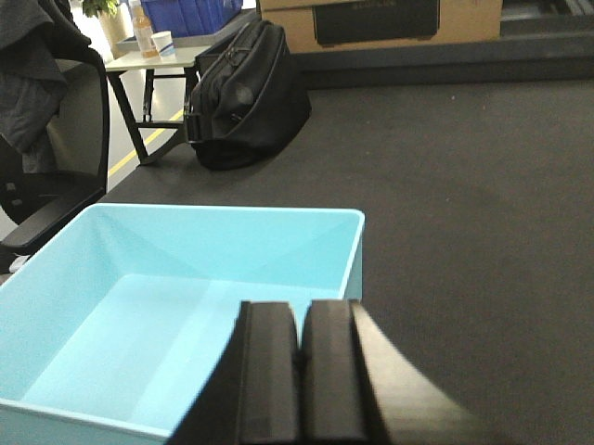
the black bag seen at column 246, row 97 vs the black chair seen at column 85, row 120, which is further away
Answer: The black chair
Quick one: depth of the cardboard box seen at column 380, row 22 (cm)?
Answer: Approx. 93.5 cm
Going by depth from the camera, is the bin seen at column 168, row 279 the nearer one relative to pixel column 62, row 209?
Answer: Yep
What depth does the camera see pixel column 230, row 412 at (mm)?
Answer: Approx. 74 mm
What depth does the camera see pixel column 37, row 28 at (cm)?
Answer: Approx. 108.9 cm
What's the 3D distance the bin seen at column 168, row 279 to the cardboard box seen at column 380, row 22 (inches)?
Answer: Approx. 27.1 in
